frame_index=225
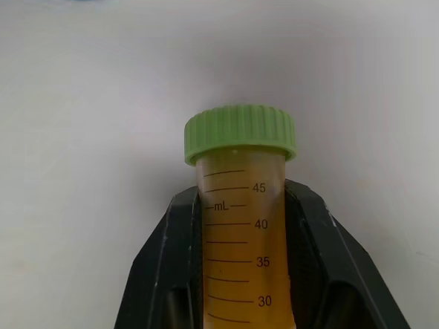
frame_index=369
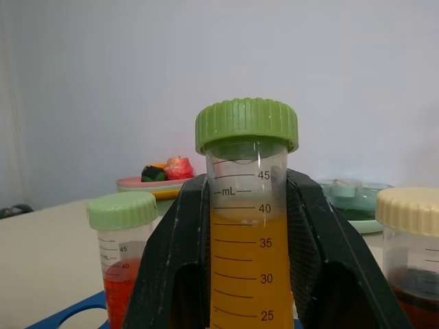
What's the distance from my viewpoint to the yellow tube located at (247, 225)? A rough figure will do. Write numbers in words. eighty millimetres
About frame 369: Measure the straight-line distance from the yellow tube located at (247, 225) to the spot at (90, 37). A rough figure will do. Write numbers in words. nine hundred forty-seven millimetres
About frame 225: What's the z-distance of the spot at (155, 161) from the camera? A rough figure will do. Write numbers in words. one hundred nine millimetres
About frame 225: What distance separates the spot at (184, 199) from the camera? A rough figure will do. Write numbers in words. eighty-four millimetres
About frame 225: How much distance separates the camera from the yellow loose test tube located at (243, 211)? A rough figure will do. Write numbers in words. eighty millimetres
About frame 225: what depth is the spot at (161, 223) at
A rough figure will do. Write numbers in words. seventy-three millimetres
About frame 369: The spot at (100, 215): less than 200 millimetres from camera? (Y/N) Y
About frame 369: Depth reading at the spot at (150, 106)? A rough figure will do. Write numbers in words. seven hundred sixty-one millimetres
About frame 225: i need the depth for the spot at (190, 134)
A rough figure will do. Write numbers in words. eighty-nine millimetres
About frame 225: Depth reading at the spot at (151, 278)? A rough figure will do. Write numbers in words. sixty millimetres
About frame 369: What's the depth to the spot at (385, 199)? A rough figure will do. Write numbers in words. one hundred thirteen millimetres
